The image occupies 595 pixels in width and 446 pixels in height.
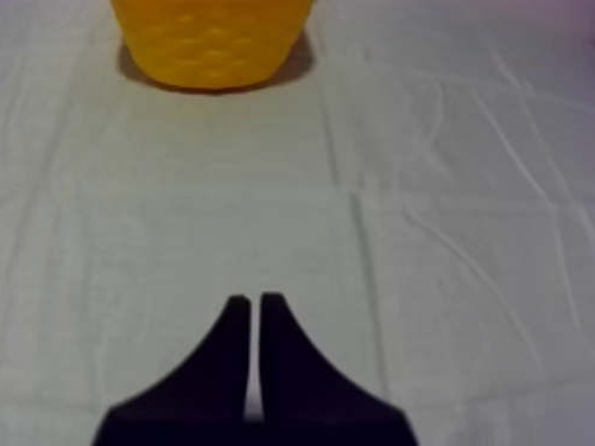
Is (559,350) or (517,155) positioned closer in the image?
(559,350)

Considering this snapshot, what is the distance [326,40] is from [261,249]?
26.5 centimetres

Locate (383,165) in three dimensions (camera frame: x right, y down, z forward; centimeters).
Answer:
(6.7, -4.5, 35.5)

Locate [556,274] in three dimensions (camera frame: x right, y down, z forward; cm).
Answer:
(20.4, 4.0, 32.1)

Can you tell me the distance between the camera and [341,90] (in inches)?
15.85

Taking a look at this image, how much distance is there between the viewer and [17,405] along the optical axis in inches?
8.08

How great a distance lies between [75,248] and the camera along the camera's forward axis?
27.0cm

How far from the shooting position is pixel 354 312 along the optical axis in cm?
27.7

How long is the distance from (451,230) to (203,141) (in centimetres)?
19.6

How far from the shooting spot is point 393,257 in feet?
1.00

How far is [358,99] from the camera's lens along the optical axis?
40.0cm

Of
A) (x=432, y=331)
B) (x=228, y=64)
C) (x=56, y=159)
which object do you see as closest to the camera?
(x=432, y=331)

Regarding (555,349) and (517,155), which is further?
(517,155)

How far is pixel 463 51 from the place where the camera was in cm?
49.5

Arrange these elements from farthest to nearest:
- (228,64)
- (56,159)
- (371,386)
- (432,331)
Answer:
1. (228,64)
2. (56,159)
3. (432,331)
4. (371,386)

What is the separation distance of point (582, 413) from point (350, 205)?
0.23 metres

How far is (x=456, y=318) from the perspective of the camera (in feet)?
0.93

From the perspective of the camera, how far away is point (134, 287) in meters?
0.26

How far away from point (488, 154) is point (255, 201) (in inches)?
8.59

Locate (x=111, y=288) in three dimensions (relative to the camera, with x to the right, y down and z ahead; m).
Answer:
(-0.111, 0.040, 0.258)

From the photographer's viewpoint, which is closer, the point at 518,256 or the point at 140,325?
the point at 140,325

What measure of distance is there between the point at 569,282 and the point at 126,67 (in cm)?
41.9

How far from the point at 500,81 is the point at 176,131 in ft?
1.19
